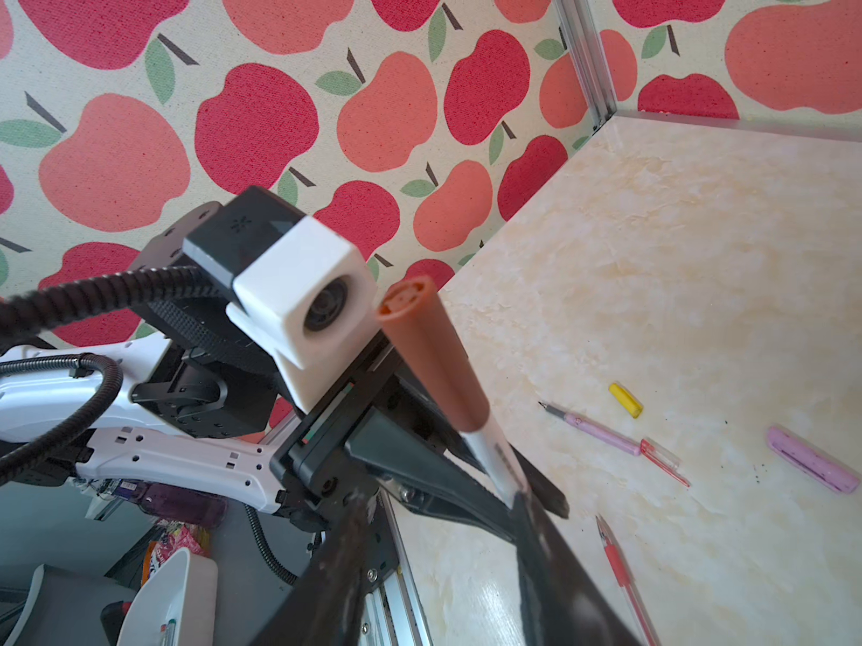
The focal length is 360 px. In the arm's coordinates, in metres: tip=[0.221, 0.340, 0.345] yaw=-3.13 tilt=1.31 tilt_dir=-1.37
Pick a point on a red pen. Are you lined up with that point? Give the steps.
Red pen: pixel (622, 571)
Where the gripper would land if lowered straight down: (666, 629)
Offset right in the image ≈ -0.019 m
Offset up in the image ≈ 0.038 m
Image right, in the arm's axes = (cos(yaw), sin(yaw)) = (cos(-3.13), sin(-3.13)) = (-1.000, -0.012)
Image up, in the arm's axes = (-sin(yaw), cos(yaw)) = (0.012, -1.000)
Move = offset right × image right + offset up × image up = -0.019 × (-1.000, -0.012) + 0.038 × (0.012, -1.000) = (0.019, -0.038) m
Goal = tip + move = (0.221, 0.340) + (0.019, -0.038) = (0.240, 0.302) m
Length of the move = √(0.019² + (-0.038)²) = 0.042 m
Lined up (within 0.02 m)? 0.042 ≥ 0.02, so no
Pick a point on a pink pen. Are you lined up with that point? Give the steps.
Pink pen: pixel (595, 431)
Where the gripper would land if lowered straight down: (666, 629)
Offset right in the image ≈ -0.005 m
Offset up in the image ≈ 0.159 m
Image right, in the arm's axes = (cos(yaw), sin(yaw)) = (cos(-3.13), sin(-3.13)) = (-1.000, -0.012)
Image up, in the arm's axes = (-sin(yaw), cos(yaw)) = (0.012, -1.000)
Move = offset right × image right + offset up × image up = -0.005 × (-1.000, -0.012) + 0.159 × (0.012, -1.000) = (0.007, -0.159) m
Goal = tip + move = (0.221, 0.340) + (0.007, -0.159) = (0.228, 0.181) m
Length of the move = √(0.007² + (-0.159)²) = 0.159 m
Lined up (within 0.02 m)? 0.159 ≥ 0.02, so no
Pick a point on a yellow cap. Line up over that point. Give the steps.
Yellow cap: pixel (625, 400)
Where the gripper would land if lowered straight down: (666, 629)
Offset right in the image ≈ 0.035 m (measured in the arm's xy plane; from this camera angle, the point appears left of the landing spot)
Offset up in the image ≈ 0.181 m
Image right, in the arm's axes = (cos(yaw), sin(yaw)) = (cos(-3.13), sin(-3.13)) = (-1.000, -0.012)
Image up, in the arm's axes = (-sin(yaw), cos(yaw)) = (0.012, -1.000)
Move = offset right × image right + offset up × image up = 0.035 × (-1.000, -0.012) + 0.181 × (0.012, -1.000) = (-0.033, -0.181) m
Goal = tip + move = (0.221, 0.340) + (-0.033, -0.181) = (0.188, 0.159) m
Length of the move = √((-0.033)² + (-0.181)²) = 0.184 m
Already lined up (within 0.02 m)? 0.184 ≥ 0.02, so no
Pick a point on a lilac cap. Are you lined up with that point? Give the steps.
Lilac cap: pixel (813, 458)
Where the gripper would land if lowered straight down: (666, 629)
Offset right in the image ≈ 0.150 m
Offset up in the image ≈ 0.090 m
Image right, in the arm's axes = (cos(yaw), sin(yaw)) = (cos(-3.13), sin(-3.13)) = (-1.000, -0.012)
Image up, in the arm's axes = (-sin(yaw), cos(yaw)) = (0.012, -1.000)
Move = offset right × image right + offset up × image up = 0.150 × (-1.000, -0.012) + 0.090 × (0.012, -1.000) = (-0.149, -0.092) m
Goal = tip + move = (0.221, 0.340) + (-0.149, -0.092) = (0.072, 0.248) m
Length of the move = √((-0.149)² + (-0.092)²) = 0.175 m
Lined up (within 0.02 m)? 0.175 ≥ 0.02, so no
